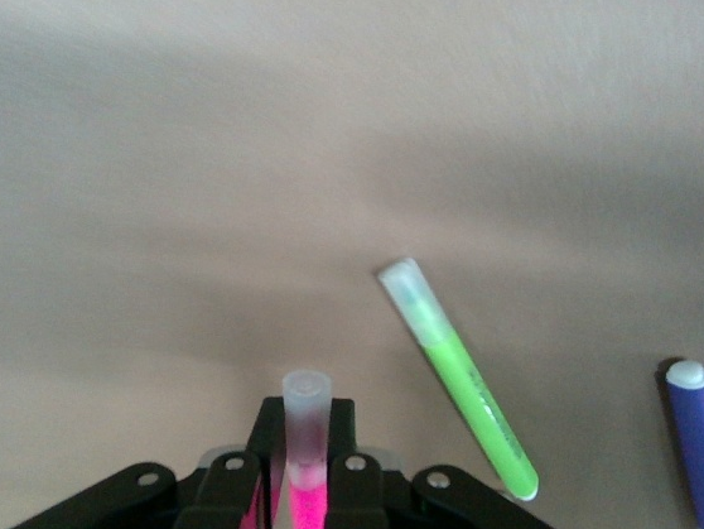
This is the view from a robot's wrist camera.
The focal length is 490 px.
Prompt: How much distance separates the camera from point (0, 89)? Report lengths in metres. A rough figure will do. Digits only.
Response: 0.19

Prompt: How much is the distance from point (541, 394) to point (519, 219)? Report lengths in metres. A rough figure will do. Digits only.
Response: 0.09

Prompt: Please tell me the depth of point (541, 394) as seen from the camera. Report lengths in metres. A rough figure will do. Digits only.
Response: 0.23

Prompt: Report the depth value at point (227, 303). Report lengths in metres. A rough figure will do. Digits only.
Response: 0.22

